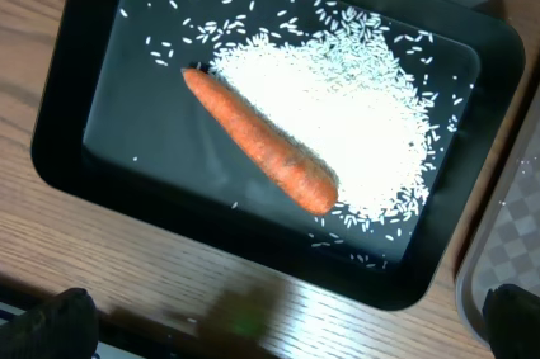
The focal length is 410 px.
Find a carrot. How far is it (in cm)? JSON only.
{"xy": [300, 175], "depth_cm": 26.7}
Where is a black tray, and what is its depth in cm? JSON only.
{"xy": [113, 141], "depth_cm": 30.1}
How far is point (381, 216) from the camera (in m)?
0.289
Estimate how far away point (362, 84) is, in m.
0.277
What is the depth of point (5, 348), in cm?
6.9
